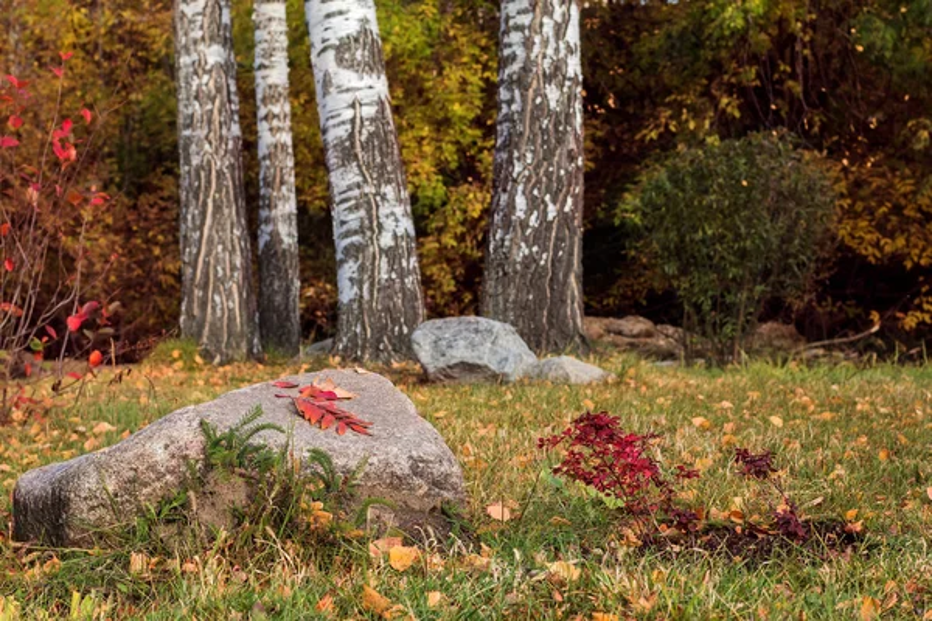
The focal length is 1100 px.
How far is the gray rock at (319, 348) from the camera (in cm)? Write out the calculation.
Edge pixels: (303, 354), (334, 344)
Real size ≈ 33.0 cm
Size in pixels = sqrt((334 - 303)^2 + (354 - 344)^2) = 33 px
Distance = focal length * real size / size in pixels = 1100 * 33.0 / 33 = 1100.0 cm
